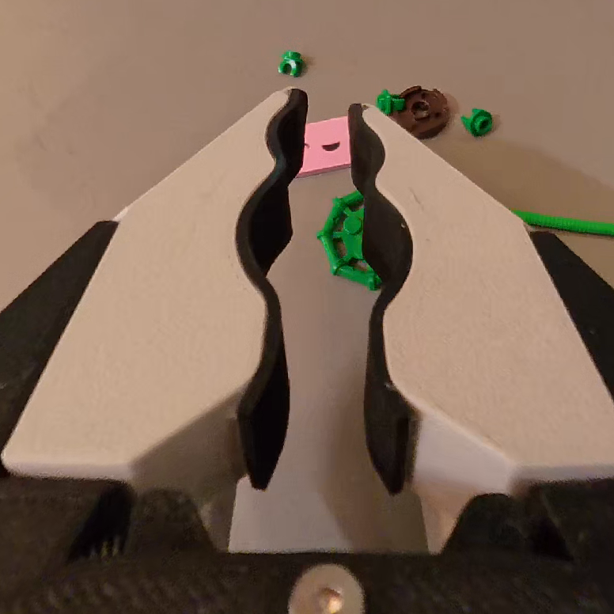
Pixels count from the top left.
Prompt: Next: the spot at pixel [318, 313] or the spot at pixel [509, 415], which is closer to the camera?
Response: the spot at pixel [509, 415]

Prompt: From where the camera stands, is the spot at pixel [113, 39] or the spot at pixel [185, 171] closer?
Response: the spot at pixel [185, 171]

Prompt: How far does the spot at pixel [185, 171] sit from the spot at pixel [140, 82]?
Response: 116 mm

Prompt: how far away is the spot at pixel [180, 17] from the camera in this shot
Response: 207 mm

Prompt: From the spot at pixel [113, 39], how far is the spot at pixel [509, 415]?
Response: 195 mm

Prompt: Distance of the spot at pixel [140, 82] from the lens?
Response: 203 mm

Prompt: How far into the scene is the spot at pixel [121, 83], counting from the camera?
Response: 205 mm

